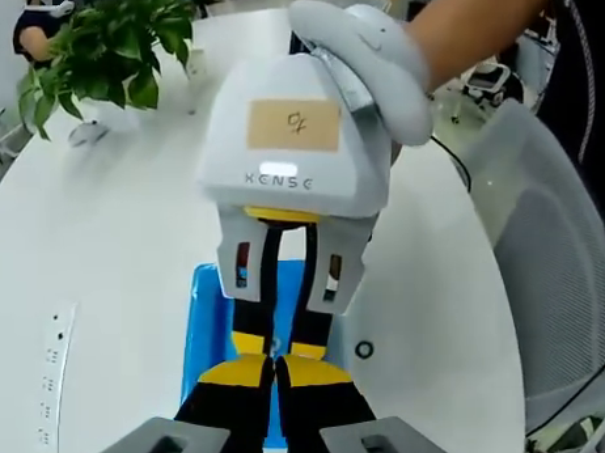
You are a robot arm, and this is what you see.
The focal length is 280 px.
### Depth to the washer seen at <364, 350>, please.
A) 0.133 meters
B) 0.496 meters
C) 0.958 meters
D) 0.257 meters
D) 0.257 meters

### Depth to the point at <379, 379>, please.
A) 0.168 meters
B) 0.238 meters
B) 0.238 meters

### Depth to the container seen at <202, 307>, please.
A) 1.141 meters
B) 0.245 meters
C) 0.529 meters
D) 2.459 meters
B) 0.245 meters

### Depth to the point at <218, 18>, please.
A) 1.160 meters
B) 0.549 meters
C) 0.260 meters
A) 1.160 meters

